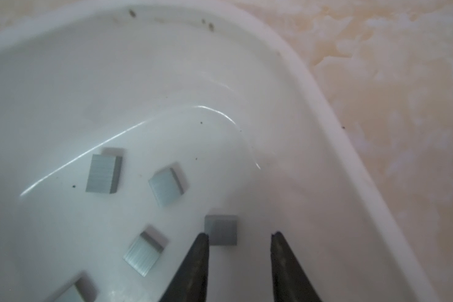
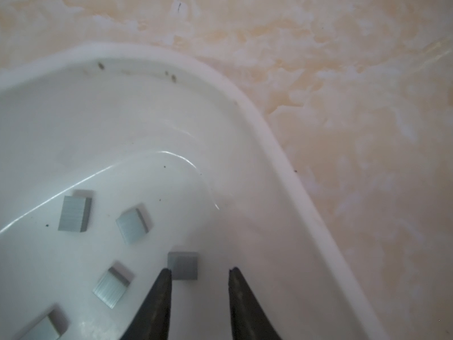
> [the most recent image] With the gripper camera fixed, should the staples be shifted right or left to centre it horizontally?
right
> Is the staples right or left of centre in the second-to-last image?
left
